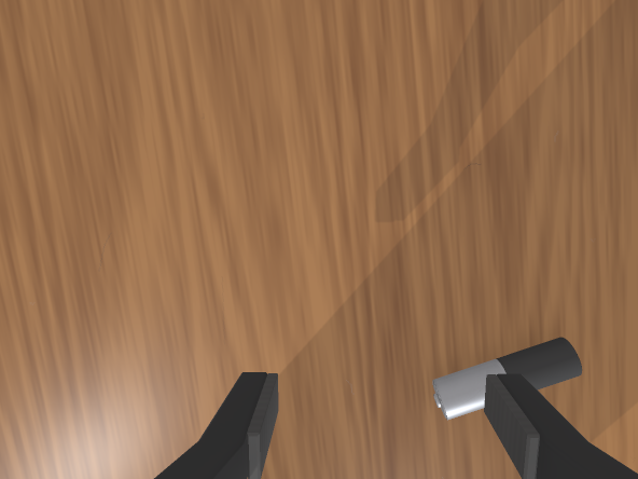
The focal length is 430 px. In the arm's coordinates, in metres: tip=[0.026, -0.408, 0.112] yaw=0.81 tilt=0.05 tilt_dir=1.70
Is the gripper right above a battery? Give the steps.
Battery: pixel (527, 361)
Where the gripper would land: (364, 322)
Gap right in the image ≈ 0.056 m
Gap up in the image ≈ -0.010 m
Image right, in the arm's axes = (cos(yaw), sin(yaw)) = (cos(0.81), sin(0.81)) = (0.689, 0.724)
Image up, in the arm's axes = (-sin(yaw), cos(yaw)) = (-0.724, 0.689)
Move = gap right · image right + gap up · image up = 0.056 · (0.689, 0.724) + (-0.010) · (-0.724, 0.689) = (0.046, 0.034) m
New position = tip + move = (0.026, -0.408) + (0.046, 0.034) = (0.072, -0.374) m
Distance to move = √(0.046² + 0.034²) = 0.057 m
Lined up (within 0.02 m)? 0.057 ≥ 0.02, so no
